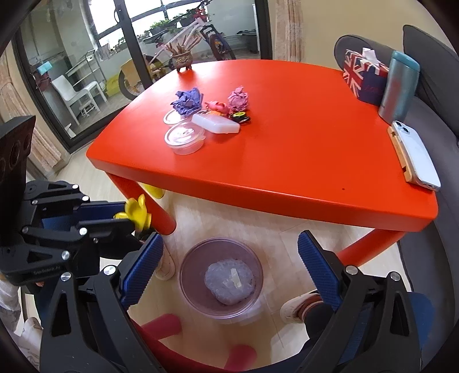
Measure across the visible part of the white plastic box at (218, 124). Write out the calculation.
Physical span ≈ 7.1 cm
Opposite edges: (192, 116), (239, 131)
Apparent span = √((239 - 192)² + (131 - 116)²) = 49 px
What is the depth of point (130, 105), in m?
0.43
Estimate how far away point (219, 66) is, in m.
0.48
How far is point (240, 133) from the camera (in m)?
0.26
